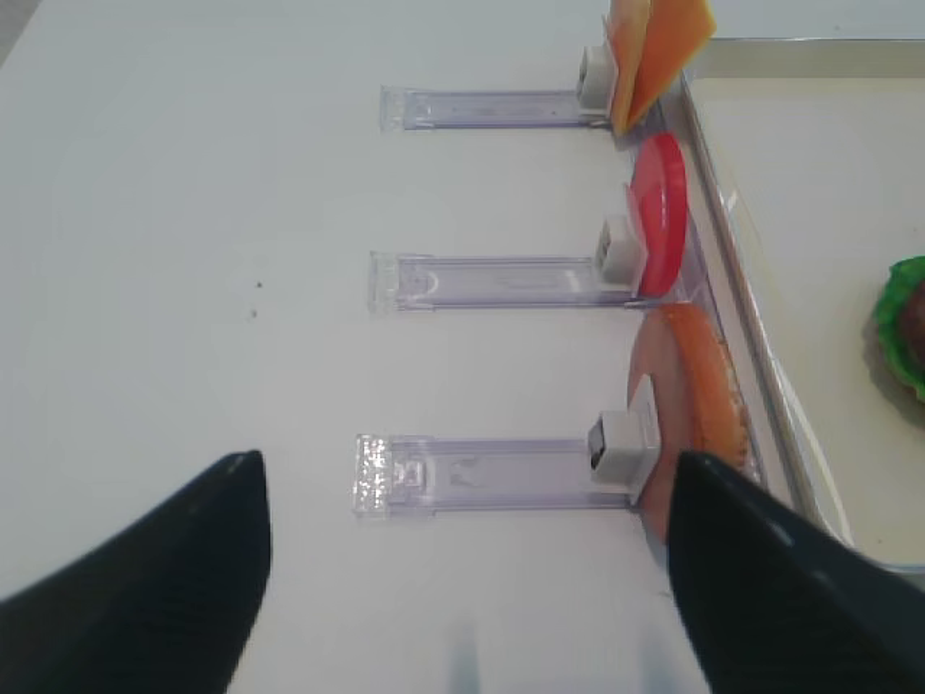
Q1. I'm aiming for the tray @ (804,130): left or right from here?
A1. right

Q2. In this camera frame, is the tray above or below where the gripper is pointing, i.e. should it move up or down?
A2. up

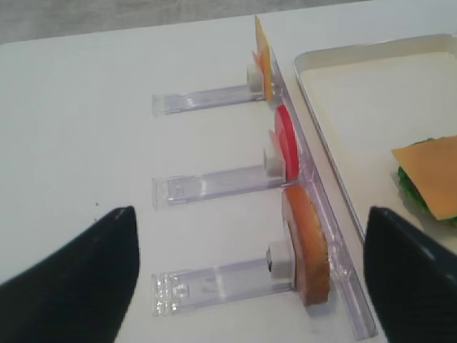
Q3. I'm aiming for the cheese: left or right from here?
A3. right

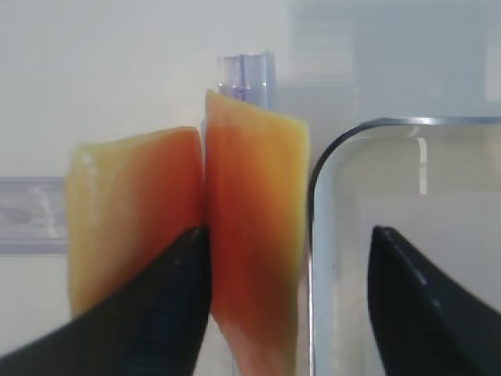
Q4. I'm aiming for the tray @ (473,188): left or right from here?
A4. right

